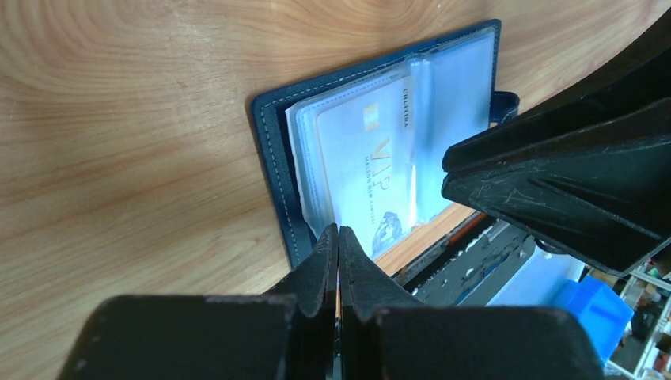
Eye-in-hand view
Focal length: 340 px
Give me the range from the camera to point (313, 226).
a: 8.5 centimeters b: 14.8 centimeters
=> b
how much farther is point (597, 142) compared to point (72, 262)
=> 2.3 centimeters
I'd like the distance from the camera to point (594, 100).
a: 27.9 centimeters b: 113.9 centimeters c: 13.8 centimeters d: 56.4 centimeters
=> c
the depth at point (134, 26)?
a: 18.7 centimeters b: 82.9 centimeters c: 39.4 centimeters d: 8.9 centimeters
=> d
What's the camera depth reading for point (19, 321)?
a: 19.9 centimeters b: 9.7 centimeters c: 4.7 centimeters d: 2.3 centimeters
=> b
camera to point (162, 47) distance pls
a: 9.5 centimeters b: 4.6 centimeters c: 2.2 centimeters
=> a
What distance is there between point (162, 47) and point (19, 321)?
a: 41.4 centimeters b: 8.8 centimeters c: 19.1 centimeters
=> b
